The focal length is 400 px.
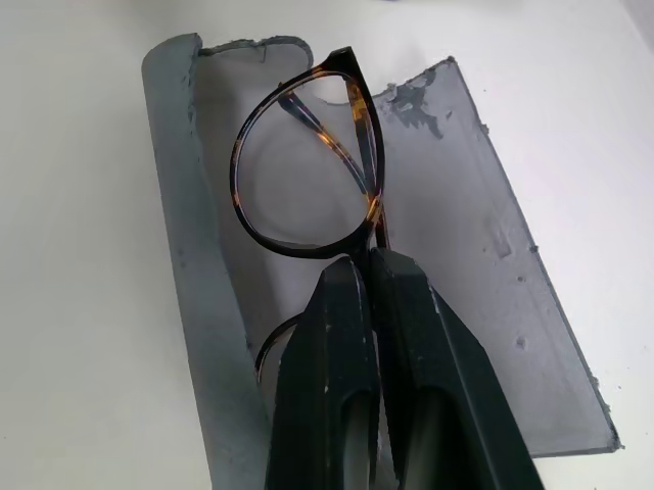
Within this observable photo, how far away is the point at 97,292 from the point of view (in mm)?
114

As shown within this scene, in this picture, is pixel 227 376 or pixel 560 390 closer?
pixel 227 376

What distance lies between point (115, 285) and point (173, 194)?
0.120 ft

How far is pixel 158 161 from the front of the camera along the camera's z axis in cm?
10.2

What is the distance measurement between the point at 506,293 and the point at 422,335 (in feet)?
0.22

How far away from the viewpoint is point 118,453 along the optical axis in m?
0.10

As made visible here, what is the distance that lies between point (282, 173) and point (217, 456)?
7.9 centimetres

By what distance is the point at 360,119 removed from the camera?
113 mm

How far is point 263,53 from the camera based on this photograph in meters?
0.13

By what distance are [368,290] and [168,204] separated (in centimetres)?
5.3

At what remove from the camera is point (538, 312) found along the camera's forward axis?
0.383ft

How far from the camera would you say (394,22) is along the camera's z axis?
0.654 ft

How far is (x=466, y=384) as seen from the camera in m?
0.06

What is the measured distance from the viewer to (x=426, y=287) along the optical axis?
74mm

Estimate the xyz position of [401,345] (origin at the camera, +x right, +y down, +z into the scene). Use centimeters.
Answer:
(1.2, 1.6, 6.4)

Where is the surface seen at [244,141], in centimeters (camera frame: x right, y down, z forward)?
(-2.4, -3.1, 12.4)

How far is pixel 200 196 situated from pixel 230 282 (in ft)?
0.07

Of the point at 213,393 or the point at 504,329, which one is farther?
the point at 504,329

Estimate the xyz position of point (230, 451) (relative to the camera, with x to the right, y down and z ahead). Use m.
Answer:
(-0.020, 0.044, 0.084)

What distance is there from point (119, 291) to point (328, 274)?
0.222 ft

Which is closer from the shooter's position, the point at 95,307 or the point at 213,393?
the point at 213,393
